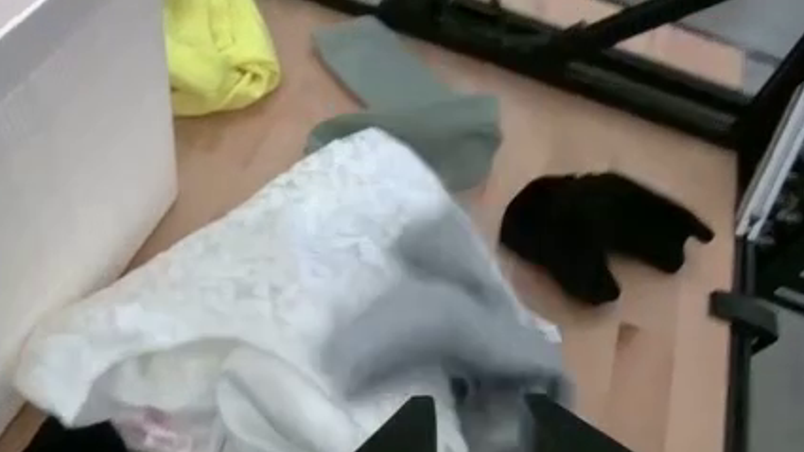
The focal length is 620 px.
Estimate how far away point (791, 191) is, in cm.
66.1
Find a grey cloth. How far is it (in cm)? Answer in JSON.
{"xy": [441, 121], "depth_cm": 51.7}
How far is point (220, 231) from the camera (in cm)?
41.7
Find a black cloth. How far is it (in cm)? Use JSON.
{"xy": [581, 218], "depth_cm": 49.2}
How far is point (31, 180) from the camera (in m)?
0.302
